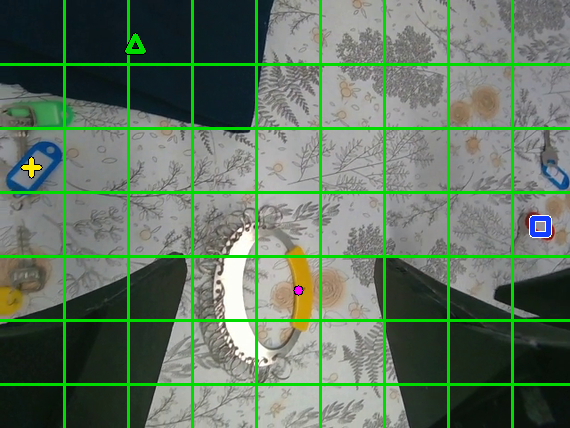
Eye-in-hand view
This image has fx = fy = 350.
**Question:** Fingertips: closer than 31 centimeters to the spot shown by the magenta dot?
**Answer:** Yes.

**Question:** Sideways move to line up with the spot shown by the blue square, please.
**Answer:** Right: 31.4 centimeters.

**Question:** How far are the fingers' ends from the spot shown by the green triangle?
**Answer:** 23.7 centimeters.

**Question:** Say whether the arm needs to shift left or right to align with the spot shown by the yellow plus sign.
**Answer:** Left.

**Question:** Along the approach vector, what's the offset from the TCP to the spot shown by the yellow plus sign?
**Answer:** 12.6 centimeters.

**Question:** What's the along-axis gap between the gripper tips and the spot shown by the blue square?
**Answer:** 17.9 centimeters.

